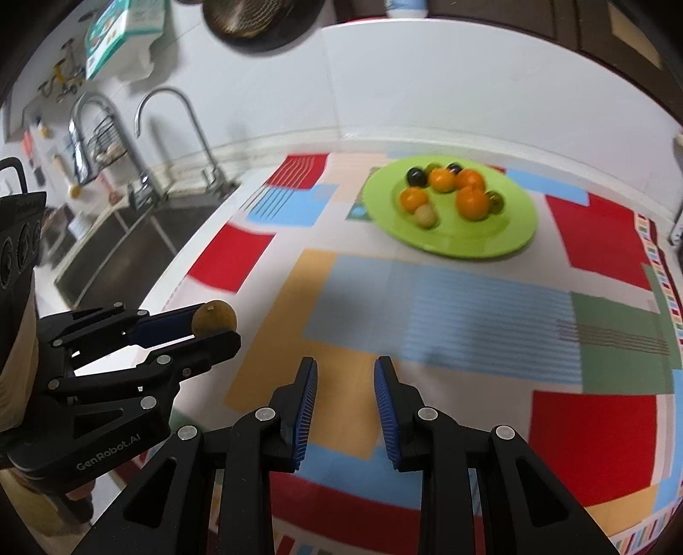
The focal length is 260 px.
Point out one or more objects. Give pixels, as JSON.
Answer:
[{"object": "sink", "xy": [110, 256]}]

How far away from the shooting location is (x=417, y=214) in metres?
0.263

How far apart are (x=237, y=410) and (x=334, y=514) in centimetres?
11.1

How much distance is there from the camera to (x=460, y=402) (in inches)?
6.52

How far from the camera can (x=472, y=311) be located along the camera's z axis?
8.21 inches

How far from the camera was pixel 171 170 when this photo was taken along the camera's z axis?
549 mm

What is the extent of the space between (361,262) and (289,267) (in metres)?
0.076

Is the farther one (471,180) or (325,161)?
(325,161)

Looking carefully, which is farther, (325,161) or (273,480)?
(325,161)

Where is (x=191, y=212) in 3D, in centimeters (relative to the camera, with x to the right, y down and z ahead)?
(-31.8, -16.8, 45.7)

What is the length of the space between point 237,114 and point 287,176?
19.4 centimetres

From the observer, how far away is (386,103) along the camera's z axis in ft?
1.061

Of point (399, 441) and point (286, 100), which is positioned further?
point (286, 100)

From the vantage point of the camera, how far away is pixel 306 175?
0.396m

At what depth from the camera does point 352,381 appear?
0.623ft

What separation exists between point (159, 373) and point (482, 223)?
316 mm

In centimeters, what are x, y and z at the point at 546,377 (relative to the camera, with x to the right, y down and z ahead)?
(16.3, 6.8, 15.9)

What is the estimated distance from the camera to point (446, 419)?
2.89 inches
